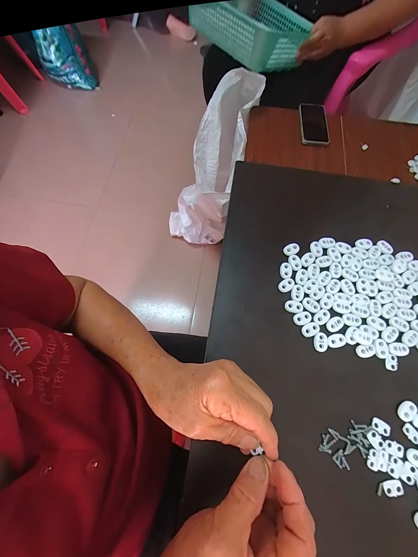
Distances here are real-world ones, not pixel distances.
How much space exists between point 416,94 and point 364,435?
1183 mm

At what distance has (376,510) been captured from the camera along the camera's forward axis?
0.231 m

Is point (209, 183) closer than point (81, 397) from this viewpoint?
No

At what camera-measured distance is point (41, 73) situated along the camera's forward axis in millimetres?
1703

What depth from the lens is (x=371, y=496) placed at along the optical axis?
0.234 m

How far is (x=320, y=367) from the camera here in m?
0.276

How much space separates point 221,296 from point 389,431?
235 millimetres

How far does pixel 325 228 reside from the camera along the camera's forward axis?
0.334 m

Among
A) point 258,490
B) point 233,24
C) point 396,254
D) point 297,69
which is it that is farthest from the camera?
point 297,69

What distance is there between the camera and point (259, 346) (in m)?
0.290

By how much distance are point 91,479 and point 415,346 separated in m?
0.379

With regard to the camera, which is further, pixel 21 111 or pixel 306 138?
pixel 21 111

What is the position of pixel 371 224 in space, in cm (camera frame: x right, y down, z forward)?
(23.8, -8.0, 34.2)

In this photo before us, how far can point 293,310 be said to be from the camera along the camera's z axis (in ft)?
0.969

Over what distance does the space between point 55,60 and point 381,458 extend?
2.582m

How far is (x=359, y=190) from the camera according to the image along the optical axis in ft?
1.181

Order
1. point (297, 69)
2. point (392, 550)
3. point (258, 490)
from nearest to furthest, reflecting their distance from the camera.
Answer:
point (258, 490), point (392, 550), point (297, 69)

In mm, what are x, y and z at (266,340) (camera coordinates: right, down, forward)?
(71, 77, 291)

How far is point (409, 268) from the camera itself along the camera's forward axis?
0.316 meters

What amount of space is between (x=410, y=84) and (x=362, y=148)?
439 mm

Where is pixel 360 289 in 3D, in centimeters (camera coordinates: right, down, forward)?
(19.8, 1.4, 30.5)

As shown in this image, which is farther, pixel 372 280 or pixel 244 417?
pixel 372 280

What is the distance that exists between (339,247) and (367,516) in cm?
29.4
